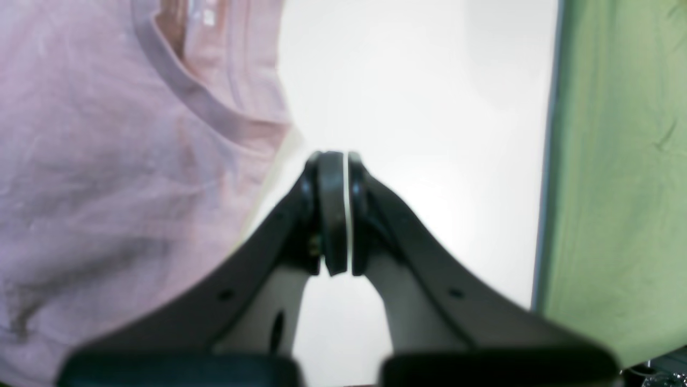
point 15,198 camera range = 6.0 inches
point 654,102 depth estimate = 11.1 inches
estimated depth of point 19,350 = 6.1 inches
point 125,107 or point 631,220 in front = point 125,107
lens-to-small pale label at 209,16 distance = 7.0 inches
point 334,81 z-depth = 7.8 inches
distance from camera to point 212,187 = 7.1 inches
